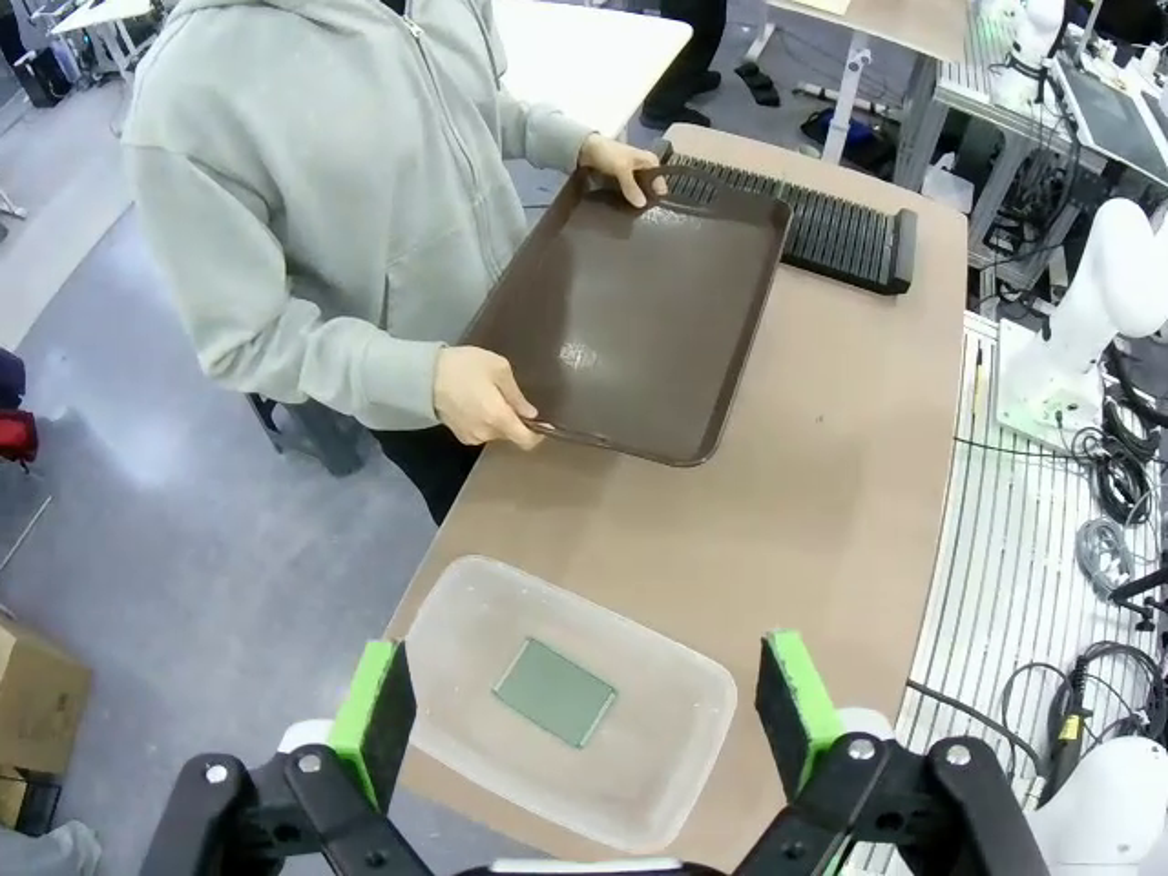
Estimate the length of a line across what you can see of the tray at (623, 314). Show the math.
Real size ~ 28.0 cm
Edges: (510, 264), (749, 344)
Size in the image = sqrt((749 - 510)**2 + (344 - 264)**2) = 252 px
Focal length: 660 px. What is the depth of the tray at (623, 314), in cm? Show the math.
Depth = focal length * real size / size in the image = 660 * 28.0 / 252 = 73.3 cm
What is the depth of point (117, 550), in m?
1.707
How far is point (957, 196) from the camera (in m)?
1.931
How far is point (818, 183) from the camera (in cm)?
106.6
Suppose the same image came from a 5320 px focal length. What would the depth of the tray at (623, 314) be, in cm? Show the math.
Depth = focal length * real size / size in the image = 5320 * 28.0 / 252 = 591.1 cm
